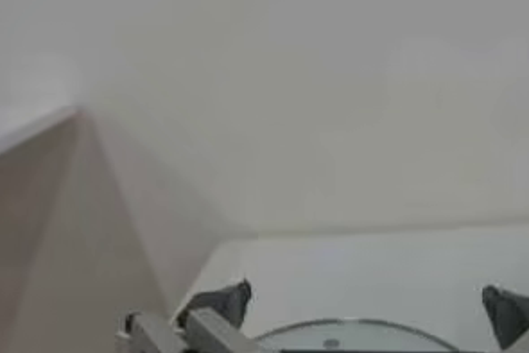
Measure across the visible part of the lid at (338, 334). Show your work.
Real size ≈ 16.3 cm
Opposite edges: (264, 333), (433, 336)
Size in pixels = √((433 − 264)² + (336 − 333)²) = 169 px
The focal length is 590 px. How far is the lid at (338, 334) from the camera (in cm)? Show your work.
Distance = focal length × real size / size in pixels = 590 × 16.3 / 169 = 56.9 cm
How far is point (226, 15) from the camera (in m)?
0.707
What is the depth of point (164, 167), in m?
0.783
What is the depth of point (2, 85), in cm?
77.7
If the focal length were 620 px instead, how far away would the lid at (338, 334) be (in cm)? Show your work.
Distance = focal length × real size / size in pixels = 620 × 16.3 / 169 = 59.8 cm
